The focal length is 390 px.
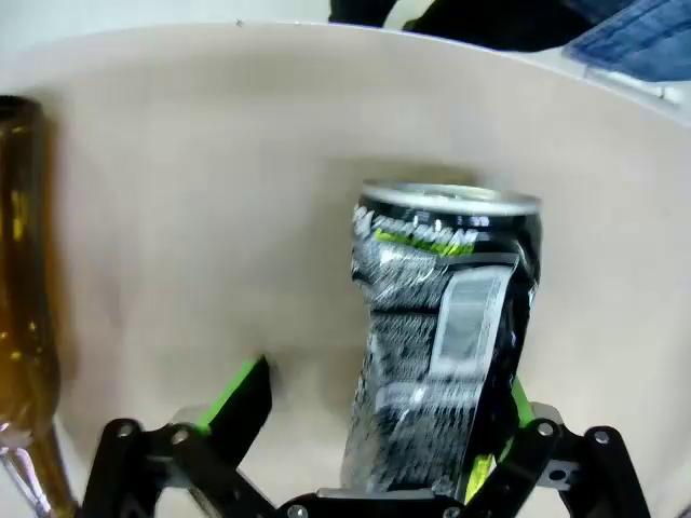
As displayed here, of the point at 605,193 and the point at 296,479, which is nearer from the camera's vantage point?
the point at 605,193

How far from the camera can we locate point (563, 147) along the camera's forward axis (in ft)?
0.415

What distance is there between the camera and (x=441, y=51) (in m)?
0.115

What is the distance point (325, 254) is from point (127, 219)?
7.0cm

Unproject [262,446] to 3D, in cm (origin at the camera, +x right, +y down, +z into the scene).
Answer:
(-3.5, 7.6, 15.0)

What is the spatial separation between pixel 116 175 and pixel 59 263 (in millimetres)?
43

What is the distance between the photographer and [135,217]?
120 mm

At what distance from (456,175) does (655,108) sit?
109 mm

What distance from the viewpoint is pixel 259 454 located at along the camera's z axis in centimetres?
15.1

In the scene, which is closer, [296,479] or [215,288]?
[215,288]

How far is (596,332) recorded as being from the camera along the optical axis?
14.9 centimetres

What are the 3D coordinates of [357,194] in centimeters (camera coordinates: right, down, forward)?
(0.4, -2.3, 12.6)

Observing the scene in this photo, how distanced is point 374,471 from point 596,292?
11.7 cm

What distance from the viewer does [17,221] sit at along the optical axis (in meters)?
0.103

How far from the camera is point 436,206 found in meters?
0.092

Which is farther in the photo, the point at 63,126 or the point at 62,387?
the point at 62,387

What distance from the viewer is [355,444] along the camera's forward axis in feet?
0.370
